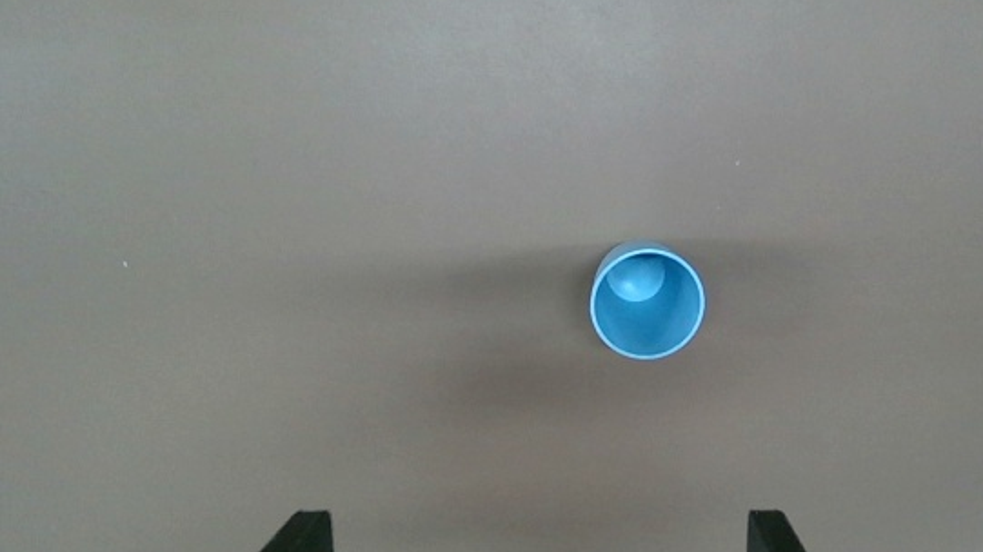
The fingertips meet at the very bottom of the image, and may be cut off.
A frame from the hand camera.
Counting only the direction the gripper points, the blue cup is ahead of the jaw tips by 0.41 m.
The blue cup is positioned to the gripper's right.
